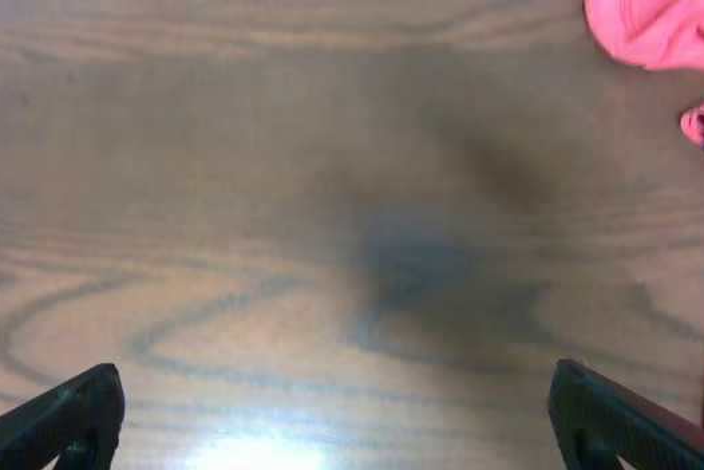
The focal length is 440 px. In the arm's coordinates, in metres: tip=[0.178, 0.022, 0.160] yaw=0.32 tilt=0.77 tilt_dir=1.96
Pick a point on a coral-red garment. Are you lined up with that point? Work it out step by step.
Coral-red garment: pixel (659, 34)
Where the gripper would land if it went straight down: (354, 394)
Gap right in the picture ≈ 0.205 m
Gap up in the picture ≈ 0.224 m
Picture right, in the arm's axes = (cos(yaw), sin(yaw)) = (cos(0.32), sin(0.32)) = (0.949, 0.315)
Picture up, in the arm's axes = (-sin(yaw), cos(yaw)) = (-0.315, 0.949)
Move = gap right × picture right + gap up × picture up = 0.205 × (0.949, 0.315) + 0.224 × (-0.315, 0.949) = (0.124, 0.277) m
Target = tip + move = (0.178, 0.022) + (0.124, 0.277) = (0.302, 0.299) m
Length of the move = √(0.124² + 0.277²) = 0.303 m
Lined up (within 0.02 m)? 0.303 ≥ 0.02, so no
